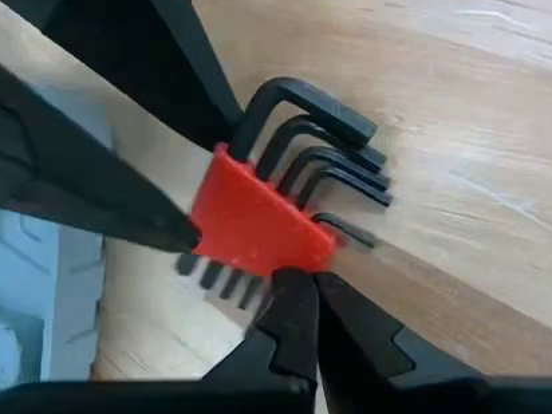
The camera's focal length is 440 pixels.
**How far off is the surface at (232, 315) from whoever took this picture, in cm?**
12.5 cm

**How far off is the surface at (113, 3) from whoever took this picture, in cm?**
10.9 cm

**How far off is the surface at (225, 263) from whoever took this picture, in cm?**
11.7 cm

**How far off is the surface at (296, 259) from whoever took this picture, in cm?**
10.9 cm

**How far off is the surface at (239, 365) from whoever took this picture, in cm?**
6.0 cm

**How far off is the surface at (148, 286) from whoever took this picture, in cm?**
14.3 cm

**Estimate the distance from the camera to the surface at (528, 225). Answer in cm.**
8.4 cm

